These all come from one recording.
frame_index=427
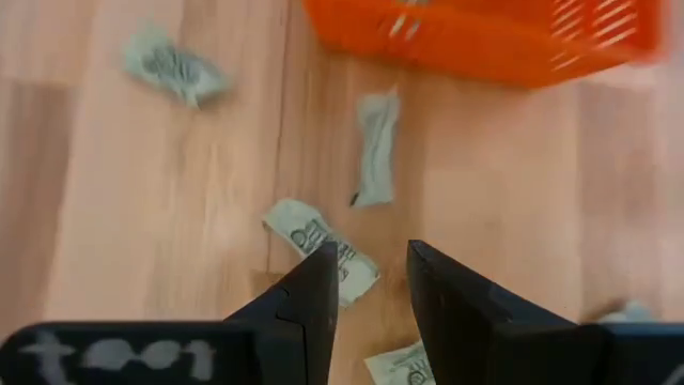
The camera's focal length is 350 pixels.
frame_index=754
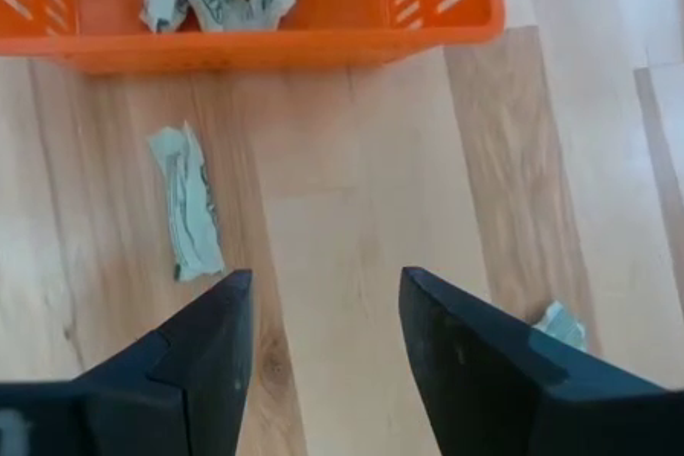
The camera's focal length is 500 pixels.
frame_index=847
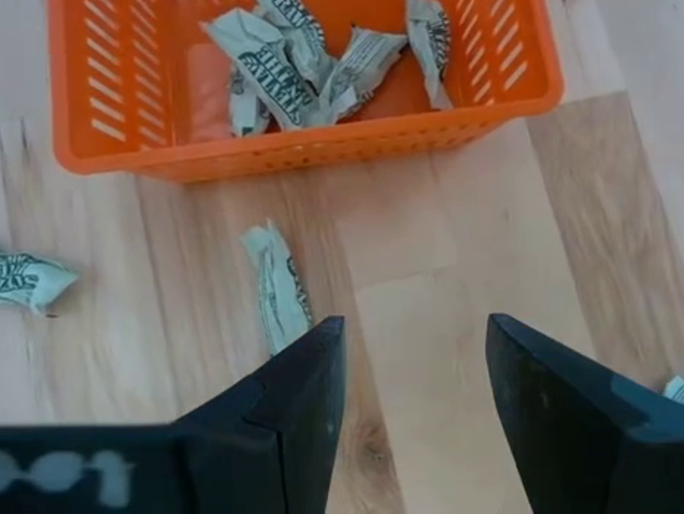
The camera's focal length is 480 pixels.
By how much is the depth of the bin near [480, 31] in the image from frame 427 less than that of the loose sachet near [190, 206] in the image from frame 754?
4.6 centimetres
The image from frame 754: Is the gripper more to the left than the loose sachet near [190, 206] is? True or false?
false
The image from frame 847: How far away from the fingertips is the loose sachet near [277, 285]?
8.4 centimetres
